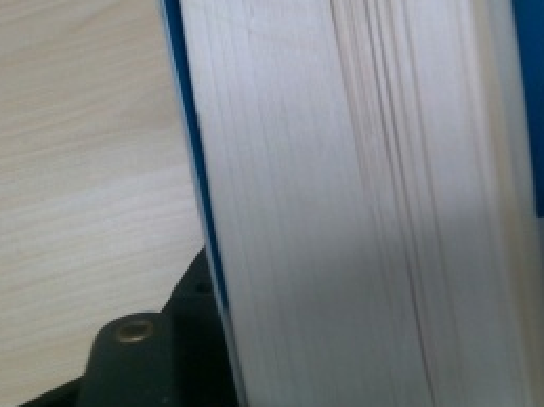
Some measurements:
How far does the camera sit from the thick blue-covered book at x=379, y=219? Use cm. About 6.5 centimeters from the camera.
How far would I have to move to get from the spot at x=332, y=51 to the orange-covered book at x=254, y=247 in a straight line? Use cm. No orange-covered book in view, so I can't say.
